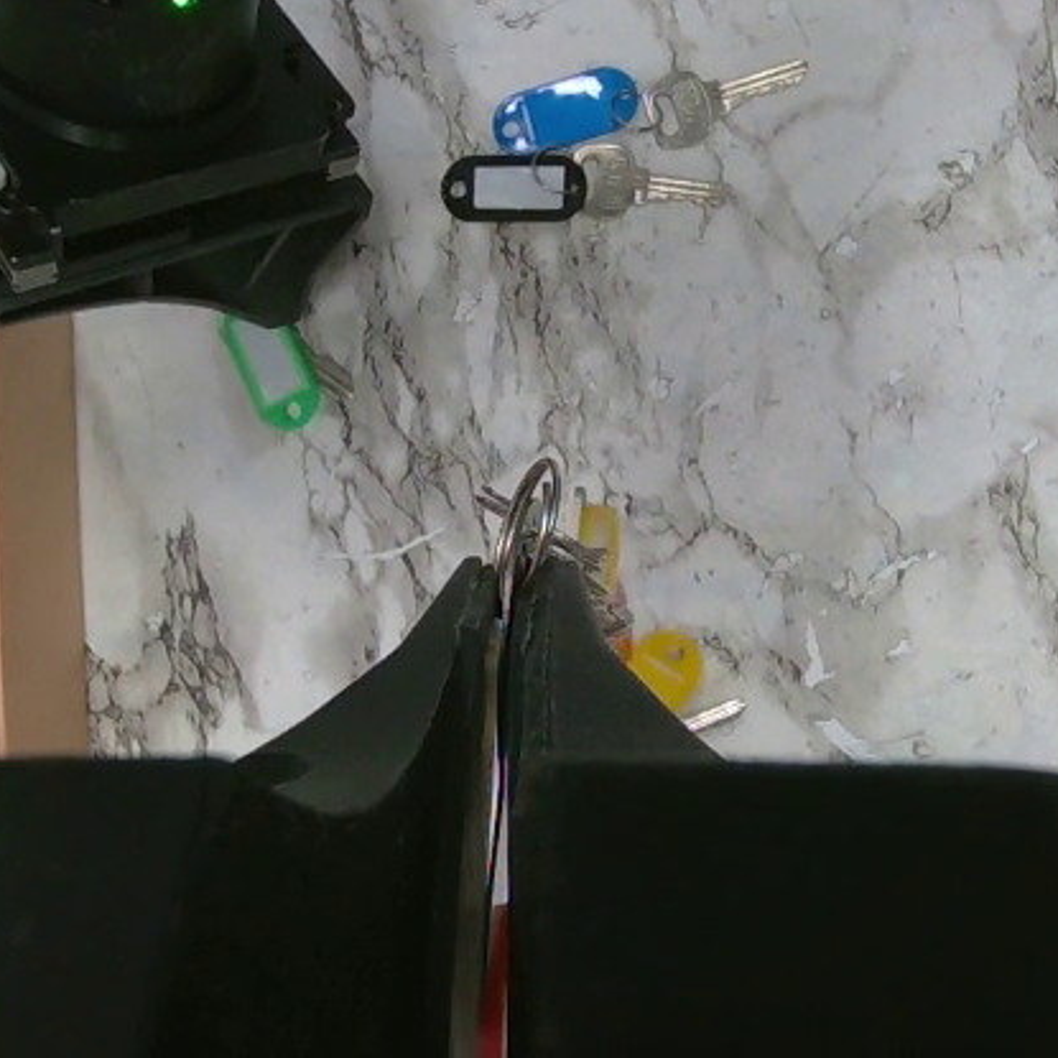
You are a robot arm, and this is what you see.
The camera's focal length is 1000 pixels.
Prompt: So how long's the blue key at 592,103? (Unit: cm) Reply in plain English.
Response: Roughly 4.8cm.

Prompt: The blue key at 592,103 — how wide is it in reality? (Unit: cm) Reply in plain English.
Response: 2.1cm

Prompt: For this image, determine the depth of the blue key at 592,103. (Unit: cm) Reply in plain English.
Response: 32.5cm or so.

